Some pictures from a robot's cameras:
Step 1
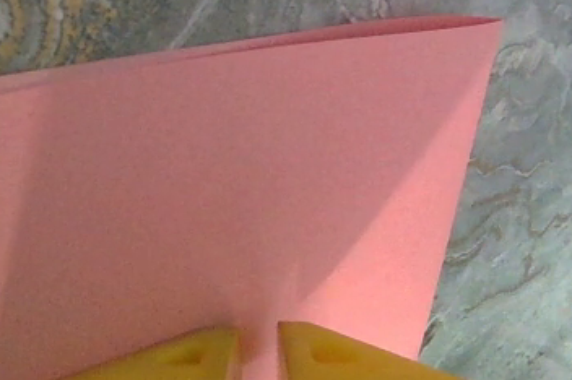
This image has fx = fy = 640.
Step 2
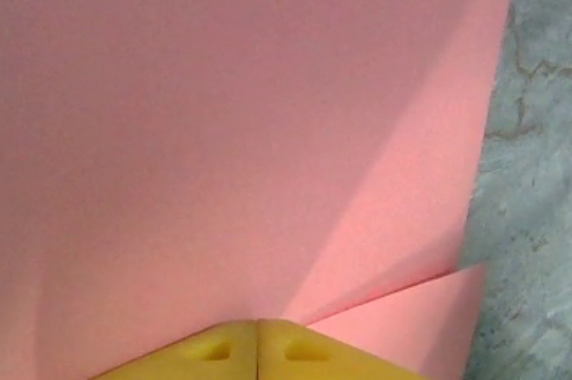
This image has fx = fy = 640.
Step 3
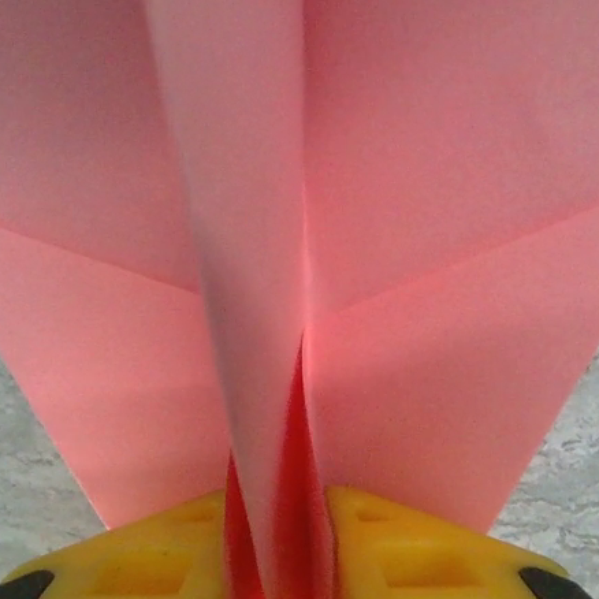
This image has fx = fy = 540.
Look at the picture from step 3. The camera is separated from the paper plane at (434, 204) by 3.1 inches.
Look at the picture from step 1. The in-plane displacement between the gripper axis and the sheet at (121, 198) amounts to 0.6 inches left and 1.3 inches up.
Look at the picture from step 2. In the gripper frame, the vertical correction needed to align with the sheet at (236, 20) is 1.9 inches up.
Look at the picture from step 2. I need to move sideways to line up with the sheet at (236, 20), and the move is 0.1 inches left.
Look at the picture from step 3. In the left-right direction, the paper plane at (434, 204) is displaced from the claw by 0.8 inches right.
